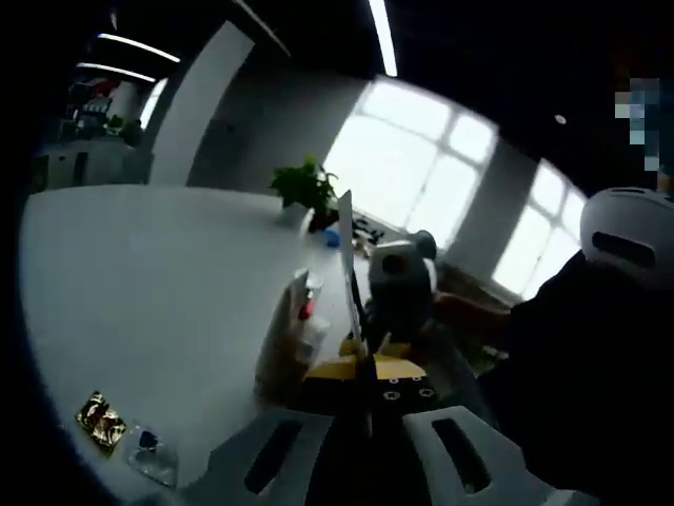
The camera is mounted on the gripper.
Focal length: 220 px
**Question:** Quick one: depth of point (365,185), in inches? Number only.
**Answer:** 92.4

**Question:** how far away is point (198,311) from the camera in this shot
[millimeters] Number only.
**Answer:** 307

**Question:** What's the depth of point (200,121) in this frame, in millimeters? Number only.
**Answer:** 1747

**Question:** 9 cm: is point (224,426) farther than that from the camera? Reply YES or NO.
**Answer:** YES

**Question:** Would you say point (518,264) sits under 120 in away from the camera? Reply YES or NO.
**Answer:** YES

